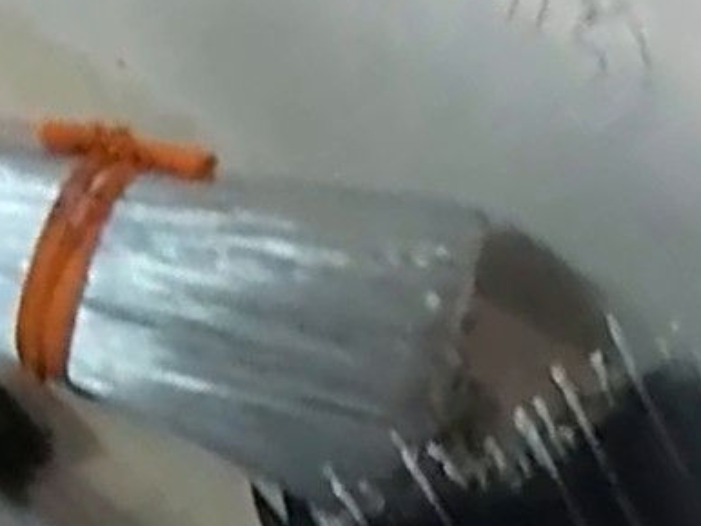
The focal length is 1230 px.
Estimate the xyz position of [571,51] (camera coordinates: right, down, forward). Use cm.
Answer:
(9.9, -9.6, 58.9)

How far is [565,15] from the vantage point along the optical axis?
0.583 m

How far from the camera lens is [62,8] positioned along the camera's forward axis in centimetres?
72.3

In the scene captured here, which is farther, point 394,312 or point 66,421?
point 66,421

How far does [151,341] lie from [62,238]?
6.6cm

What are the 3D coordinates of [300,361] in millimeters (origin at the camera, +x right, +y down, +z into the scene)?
(-23, 45, 558)

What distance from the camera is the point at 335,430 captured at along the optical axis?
55.3 centimetres

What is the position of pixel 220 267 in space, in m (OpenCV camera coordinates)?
(-0.062, 0.002, 0.580)

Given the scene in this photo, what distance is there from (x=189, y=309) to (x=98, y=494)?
10.8cm

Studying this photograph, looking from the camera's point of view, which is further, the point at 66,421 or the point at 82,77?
the point at 82,77

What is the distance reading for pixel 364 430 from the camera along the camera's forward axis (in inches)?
21.66

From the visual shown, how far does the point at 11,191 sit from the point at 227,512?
193mm

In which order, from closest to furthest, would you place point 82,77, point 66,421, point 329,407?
point 329,407 < point 66,421 < point 82,77

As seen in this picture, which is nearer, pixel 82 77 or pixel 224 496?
pixel 224 496

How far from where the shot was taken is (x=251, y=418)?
0.566 metres

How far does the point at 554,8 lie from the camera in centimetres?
58.3

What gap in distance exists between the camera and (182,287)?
0.580 meters

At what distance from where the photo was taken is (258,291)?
0.573m

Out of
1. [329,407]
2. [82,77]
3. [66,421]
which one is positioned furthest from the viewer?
[82,77]

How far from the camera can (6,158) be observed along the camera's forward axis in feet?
2.065

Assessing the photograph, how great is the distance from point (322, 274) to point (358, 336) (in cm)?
3.5

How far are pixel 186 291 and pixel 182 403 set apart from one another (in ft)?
0.176

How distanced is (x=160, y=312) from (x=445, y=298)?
0.440 feet
